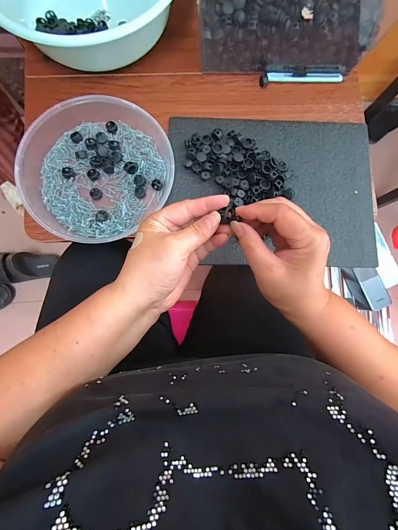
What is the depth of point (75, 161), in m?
0.391
